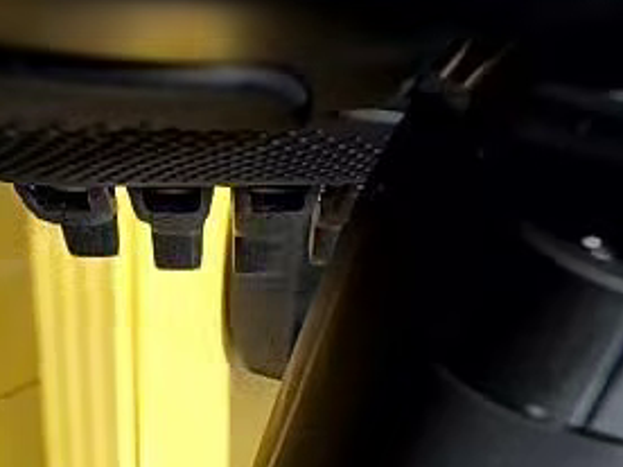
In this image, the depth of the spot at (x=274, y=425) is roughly 0.07 m.
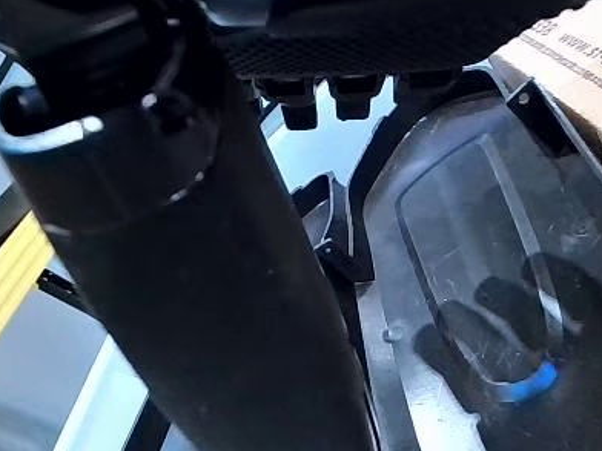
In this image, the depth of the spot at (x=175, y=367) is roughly 0.07 m.
